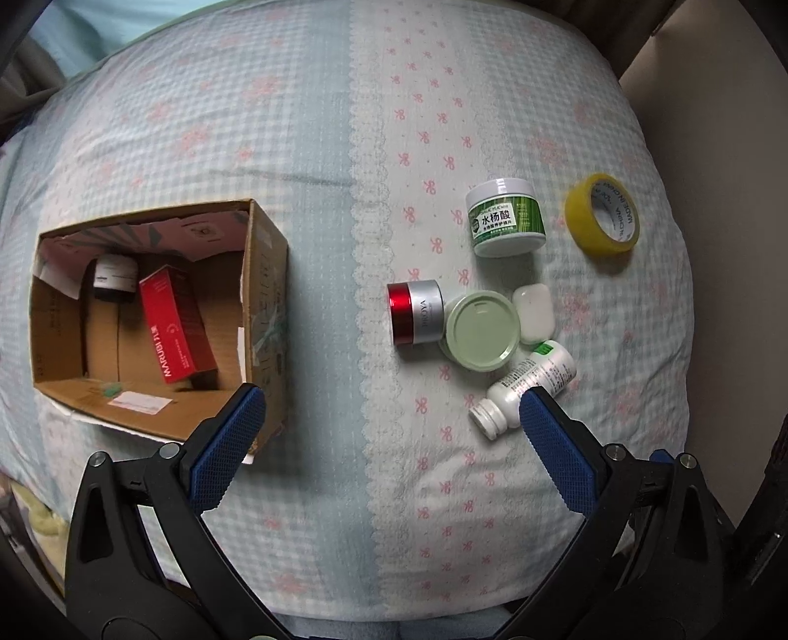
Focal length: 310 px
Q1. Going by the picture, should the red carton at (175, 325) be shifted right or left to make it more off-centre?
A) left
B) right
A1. A

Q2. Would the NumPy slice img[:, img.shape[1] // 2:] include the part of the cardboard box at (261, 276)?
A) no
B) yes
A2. A

